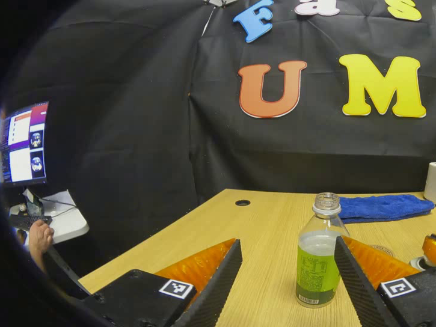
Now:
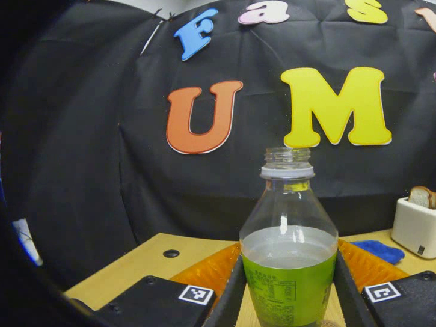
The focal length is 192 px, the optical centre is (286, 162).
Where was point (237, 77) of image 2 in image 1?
[301, 58]
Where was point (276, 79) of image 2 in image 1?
[335, 62]
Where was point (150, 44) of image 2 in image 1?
[209, 27]
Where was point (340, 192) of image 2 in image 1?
[385, 151]
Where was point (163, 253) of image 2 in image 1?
[236, 203]
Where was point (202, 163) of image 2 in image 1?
[273, 125]
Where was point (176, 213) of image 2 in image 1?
[245, 167]
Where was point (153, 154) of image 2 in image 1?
[226, 118]
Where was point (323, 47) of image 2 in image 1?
[371, 38]
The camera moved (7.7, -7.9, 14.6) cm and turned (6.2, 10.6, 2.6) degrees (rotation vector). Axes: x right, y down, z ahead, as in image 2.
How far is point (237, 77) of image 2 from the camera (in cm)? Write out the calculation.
Same point in image 1: (301, 58)
Lens distortion: too large to triangulate
Depth ≈ 57.3 cm
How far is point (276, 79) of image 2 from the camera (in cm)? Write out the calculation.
Same point in image 1: (335, 62)
Lens distortion: too large to triangulate
Depth ≈ 54.9 cm
